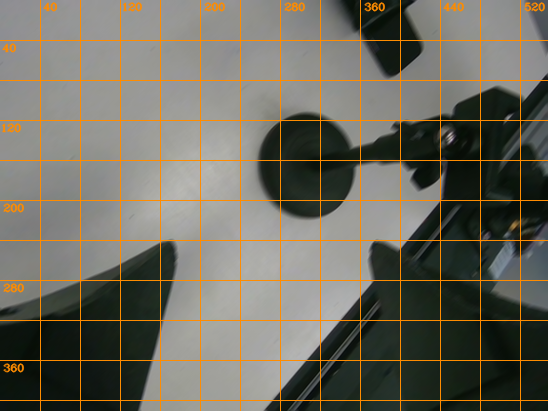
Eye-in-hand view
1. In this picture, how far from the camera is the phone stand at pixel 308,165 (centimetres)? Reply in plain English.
Looks like 35.1 centimetres.
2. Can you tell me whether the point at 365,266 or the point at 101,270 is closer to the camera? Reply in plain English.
The point at 101,270, I think.
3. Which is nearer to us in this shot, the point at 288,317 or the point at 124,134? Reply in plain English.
the point at 124,134
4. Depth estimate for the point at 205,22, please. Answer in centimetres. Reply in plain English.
Somewhere near 32.2 centimetres.
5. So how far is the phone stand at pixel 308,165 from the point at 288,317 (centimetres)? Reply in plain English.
16.3 centimetres
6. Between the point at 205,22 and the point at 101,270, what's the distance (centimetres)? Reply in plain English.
About 24.9 centimetres, straight-line.
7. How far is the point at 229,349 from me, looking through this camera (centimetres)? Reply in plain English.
Around 33.3 centimetres.
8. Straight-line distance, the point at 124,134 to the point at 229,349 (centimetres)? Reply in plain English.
Approximately 22.6 centimetres.
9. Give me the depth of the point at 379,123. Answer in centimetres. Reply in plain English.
41.3 centimetres.
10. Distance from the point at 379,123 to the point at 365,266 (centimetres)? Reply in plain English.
I'd say 17.6 centimetres.
